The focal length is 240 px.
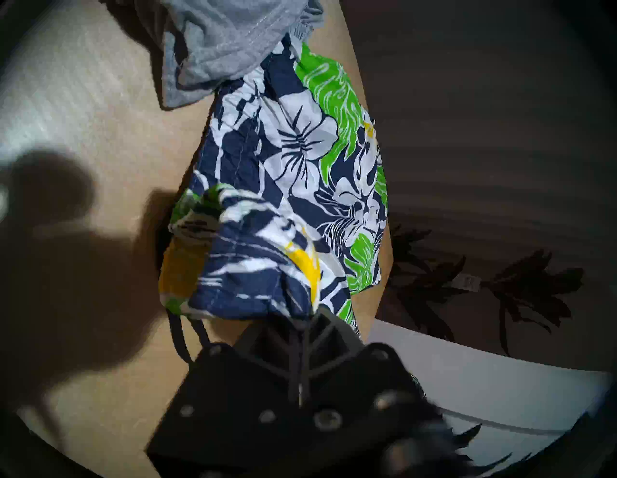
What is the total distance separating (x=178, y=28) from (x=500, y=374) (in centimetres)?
97.7

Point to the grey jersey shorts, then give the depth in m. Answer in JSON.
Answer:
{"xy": [227, 46], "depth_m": 0.108}

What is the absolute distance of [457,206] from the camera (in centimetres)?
103.0

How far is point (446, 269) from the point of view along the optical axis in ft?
3.498

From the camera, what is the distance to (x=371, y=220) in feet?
1.344

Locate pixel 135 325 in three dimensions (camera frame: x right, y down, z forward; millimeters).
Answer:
(-104, 54, 131)

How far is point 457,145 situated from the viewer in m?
0.810

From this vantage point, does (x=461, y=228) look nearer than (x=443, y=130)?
No

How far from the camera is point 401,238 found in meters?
1.217

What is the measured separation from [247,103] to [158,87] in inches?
2.28

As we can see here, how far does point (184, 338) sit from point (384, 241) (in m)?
0.508

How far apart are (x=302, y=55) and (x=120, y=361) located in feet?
0.848

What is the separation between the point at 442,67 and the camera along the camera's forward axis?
2.064 feet

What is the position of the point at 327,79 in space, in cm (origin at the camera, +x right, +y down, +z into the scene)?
(2.2, -14.8, 20.7)

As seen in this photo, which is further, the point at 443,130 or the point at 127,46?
the point at 443,130

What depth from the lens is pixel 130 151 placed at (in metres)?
0.115

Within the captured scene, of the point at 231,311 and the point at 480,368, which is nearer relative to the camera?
the point at 231,311

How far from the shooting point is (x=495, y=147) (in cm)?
73.3
